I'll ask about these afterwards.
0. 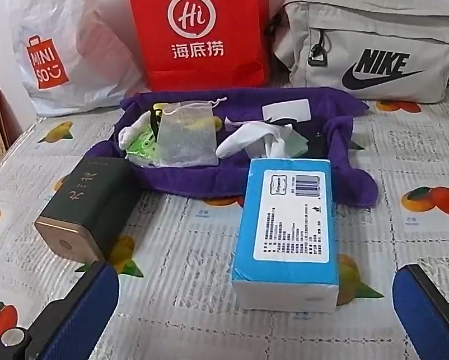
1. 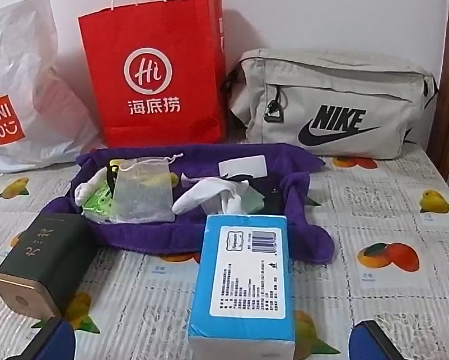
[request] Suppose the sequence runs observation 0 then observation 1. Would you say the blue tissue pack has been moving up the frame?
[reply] No.
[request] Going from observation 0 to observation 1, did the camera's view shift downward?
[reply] No.
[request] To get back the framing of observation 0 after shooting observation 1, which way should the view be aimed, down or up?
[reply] Down.
